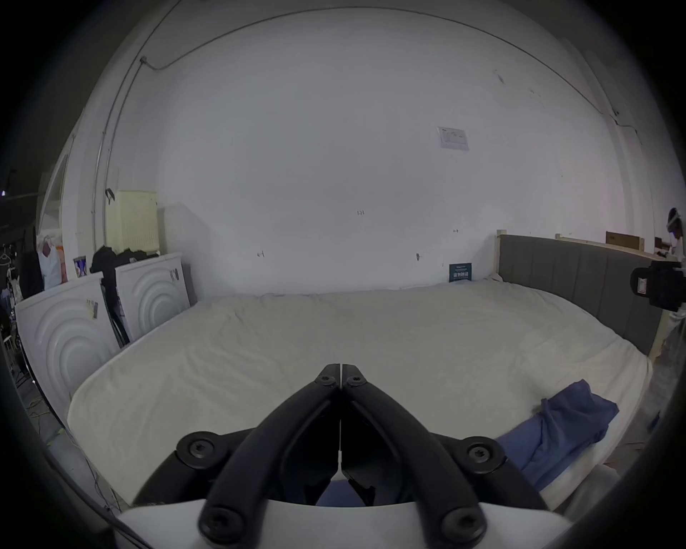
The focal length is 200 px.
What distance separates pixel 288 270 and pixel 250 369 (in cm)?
80.5

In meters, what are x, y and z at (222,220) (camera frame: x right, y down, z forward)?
(-0.806, -0.367, 1.179)

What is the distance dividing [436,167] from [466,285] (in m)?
0.754

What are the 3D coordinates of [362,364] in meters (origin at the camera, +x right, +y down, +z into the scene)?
(0.050, 0.237, 0.506)

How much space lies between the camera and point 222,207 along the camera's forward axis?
1.162 m

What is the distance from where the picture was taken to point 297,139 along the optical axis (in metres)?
1.063

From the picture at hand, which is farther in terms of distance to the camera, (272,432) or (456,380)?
(456,380)

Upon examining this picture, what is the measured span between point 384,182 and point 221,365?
1189 mm

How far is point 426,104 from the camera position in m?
0.973

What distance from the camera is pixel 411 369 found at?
18.33 inches

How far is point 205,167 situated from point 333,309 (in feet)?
4.337

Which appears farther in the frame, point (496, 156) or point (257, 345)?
point (496, 156)

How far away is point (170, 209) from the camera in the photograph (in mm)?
1160

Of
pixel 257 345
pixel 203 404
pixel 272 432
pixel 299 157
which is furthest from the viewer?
pixel 299 157

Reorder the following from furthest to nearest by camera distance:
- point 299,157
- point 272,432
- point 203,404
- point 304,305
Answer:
point 299,157
point 304,305
point 203,404
point 272,432

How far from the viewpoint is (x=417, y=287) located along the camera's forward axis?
3.734 feet

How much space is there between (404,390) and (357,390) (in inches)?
15.89

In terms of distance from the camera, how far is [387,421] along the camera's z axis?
0.059m

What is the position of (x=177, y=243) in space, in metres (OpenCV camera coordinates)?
(-1.279, -0.249, 1.215)

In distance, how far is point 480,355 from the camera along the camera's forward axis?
0.461 m

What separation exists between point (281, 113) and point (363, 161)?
0.649 meters

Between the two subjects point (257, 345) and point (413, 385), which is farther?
point (257, 345)

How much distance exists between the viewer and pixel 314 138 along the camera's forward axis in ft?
3.483
